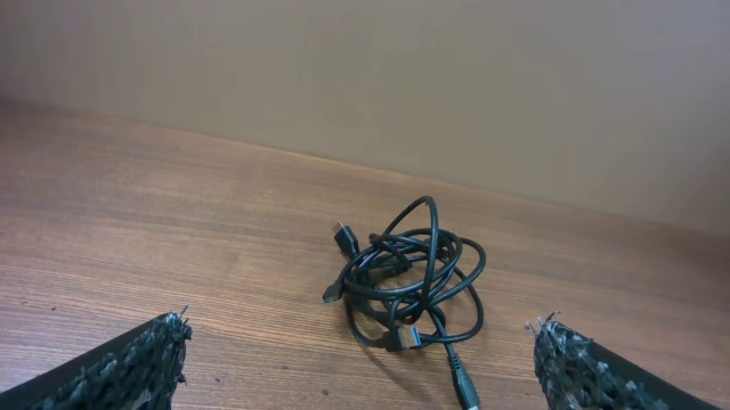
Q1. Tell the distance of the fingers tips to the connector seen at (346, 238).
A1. 30.0 cm.

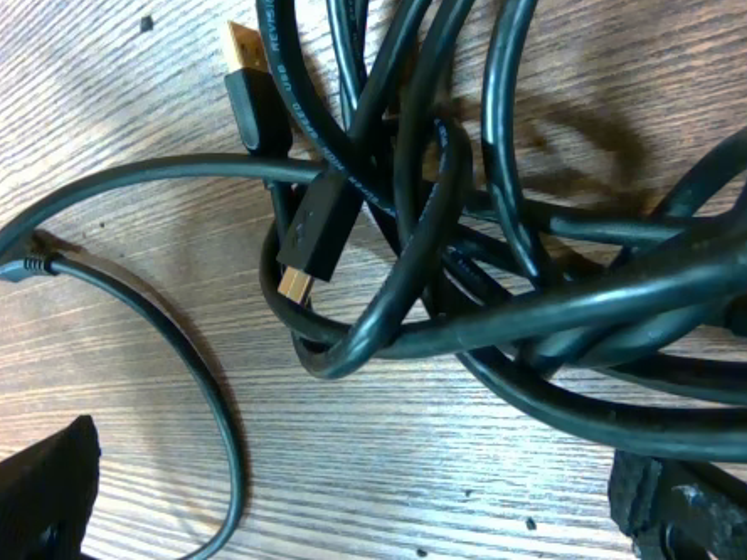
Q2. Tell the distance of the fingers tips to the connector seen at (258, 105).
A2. 8.5 cm.

